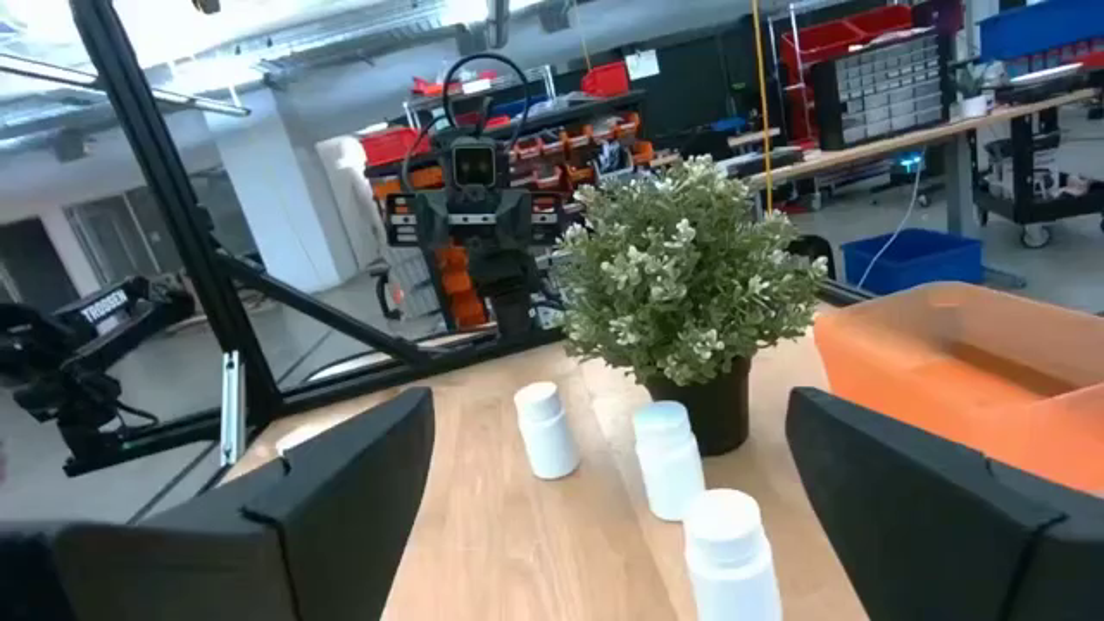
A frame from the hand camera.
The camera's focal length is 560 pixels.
Set the gripper width for the plant seen at <683, 282>: how wide is it?
Answer: 15.1 centimeters
